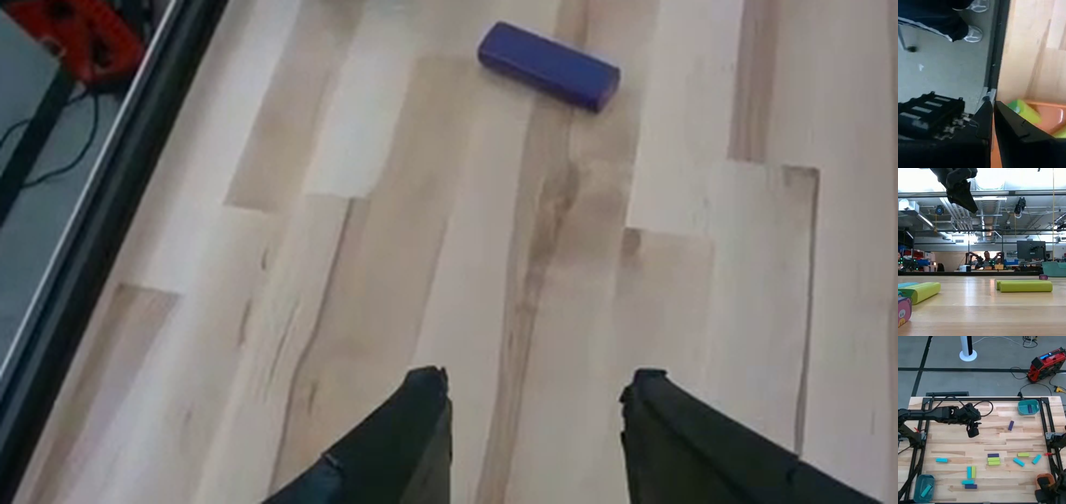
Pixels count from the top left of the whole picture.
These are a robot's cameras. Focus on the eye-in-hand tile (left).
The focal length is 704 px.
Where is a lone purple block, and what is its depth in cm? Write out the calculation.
Pixel: (547, 65)
Edge pixels: (483, 36), (614, 94)
Apparent span = sqrt((614 - 483)**2 + (94 - 36)**2) = 143 px
Physical span ~ 8.0 cm
Distance from the camera = focal length * physical span / apparent span = 704 * 8.0 / 143 = 39.4 cm
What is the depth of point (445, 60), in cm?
40.3
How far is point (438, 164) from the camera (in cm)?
37.7
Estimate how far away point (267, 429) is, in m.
0.34
